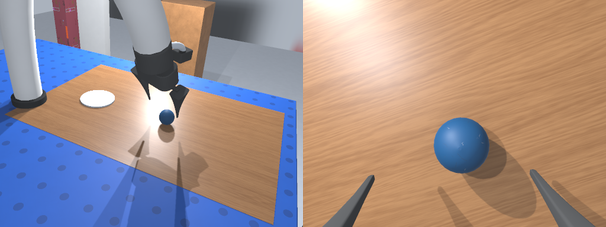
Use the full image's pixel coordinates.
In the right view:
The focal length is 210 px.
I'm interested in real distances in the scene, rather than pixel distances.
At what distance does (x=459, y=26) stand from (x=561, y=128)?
0.383 feet

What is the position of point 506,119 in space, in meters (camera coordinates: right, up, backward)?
(0.042, -0.005, -0.166)

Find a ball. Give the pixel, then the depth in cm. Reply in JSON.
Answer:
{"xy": [461, 145], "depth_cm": 12.9}

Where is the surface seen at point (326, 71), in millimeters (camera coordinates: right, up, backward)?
(-113, 37, -180)

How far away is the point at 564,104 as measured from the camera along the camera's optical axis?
0.163m

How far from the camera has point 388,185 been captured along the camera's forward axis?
6.79 inches

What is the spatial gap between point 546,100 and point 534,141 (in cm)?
3.4

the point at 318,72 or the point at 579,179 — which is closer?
the point at 579,179

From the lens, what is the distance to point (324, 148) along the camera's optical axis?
178 millimetres

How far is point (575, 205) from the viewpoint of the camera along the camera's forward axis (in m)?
0.160

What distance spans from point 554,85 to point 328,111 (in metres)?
0.191

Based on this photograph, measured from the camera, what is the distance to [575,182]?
16.0cm

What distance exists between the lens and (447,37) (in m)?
0.172

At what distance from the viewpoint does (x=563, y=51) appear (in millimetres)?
164

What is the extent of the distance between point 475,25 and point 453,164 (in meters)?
0.115

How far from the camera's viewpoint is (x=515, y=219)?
0.535ft
